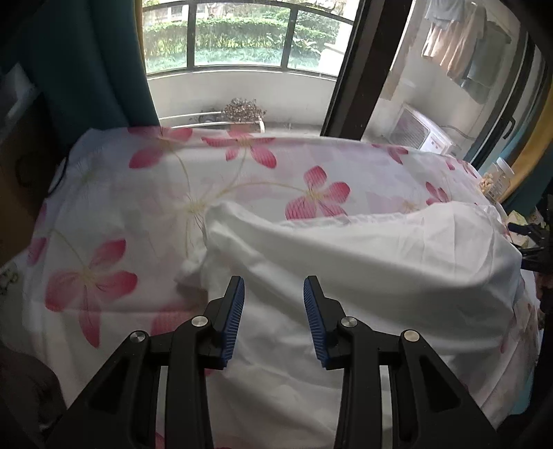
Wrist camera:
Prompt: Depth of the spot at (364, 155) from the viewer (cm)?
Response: 30.8

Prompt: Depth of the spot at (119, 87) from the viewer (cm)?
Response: 16.0

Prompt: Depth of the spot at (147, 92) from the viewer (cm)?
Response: 18.9

